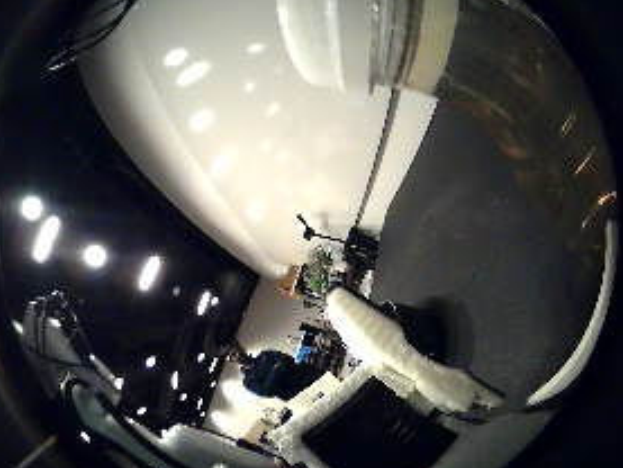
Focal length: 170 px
Can you measure the point at (426, 334) to the point at (419, 185)? Measure in m. Just the number.
0.473
Which one is closer to the lens, the point at (226, 190) or the point at (372, 154), in this image?
point at (372, 154)
Which is further into the scene, the point at (178, 104) or the point at (426, 334)?
point at (178, 104)
Find the depth of the point at (419, 185). Measure in m. Just the number.
0.509
3 metres: is the point at (241, 223) farther than that from the camera?
No.
What's the depth to the point at (239, 176)? Measure in m. Just the number.
1.210
